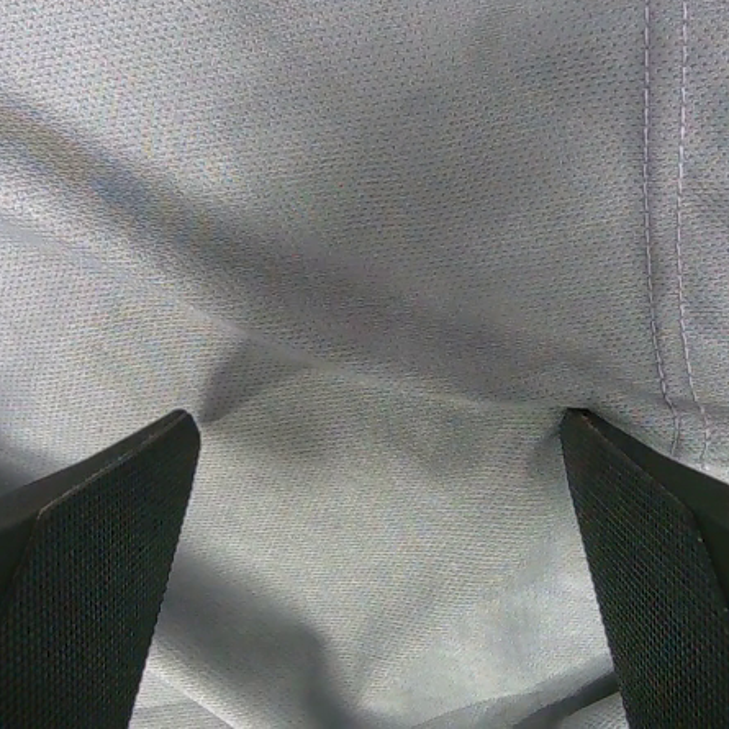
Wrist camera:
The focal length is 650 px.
teleop check: sideways distance from claw to the grey cloth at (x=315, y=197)? Answer in a sentence.
The side-to-side move that centers the gripper on the grey cloth is 0.4 inches to the left.
Tell me whether the jaws would still fall short of the grey cloth once pushed 2 inches along their axis. Return a boolean.
False
